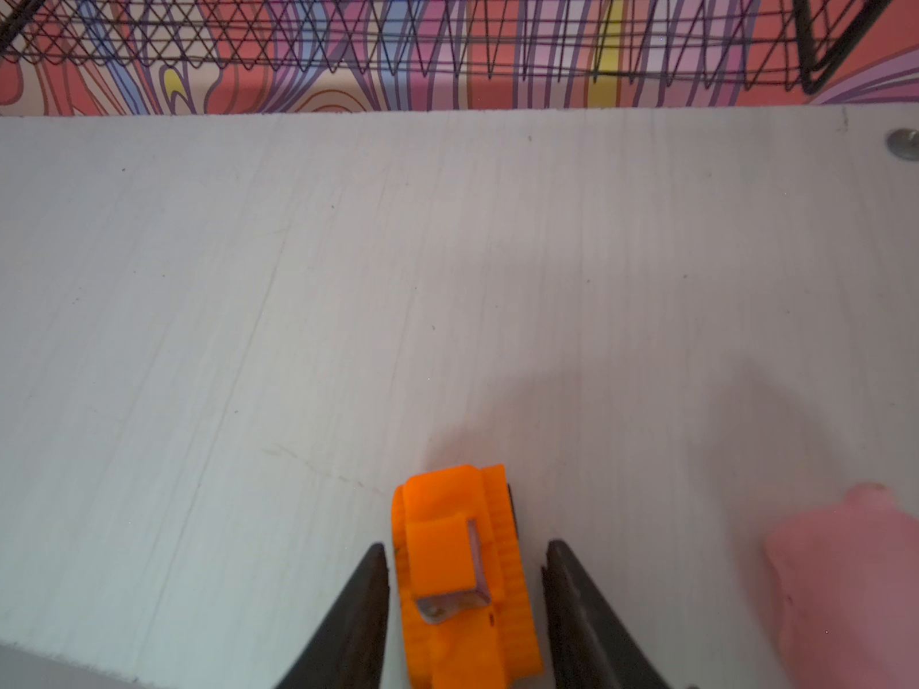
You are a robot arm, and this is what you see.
1. After mirroring the image horizontally, which of the two has the larger x coordinate, the pink toy near (887, 585) or the orange car near (463, 572)?
The orange car
2. Does nudging the pink toy near (887, 585) on its left side, as the camera sees it, move it farther or closer, relative to the orange car near (463, 572)?
Farther
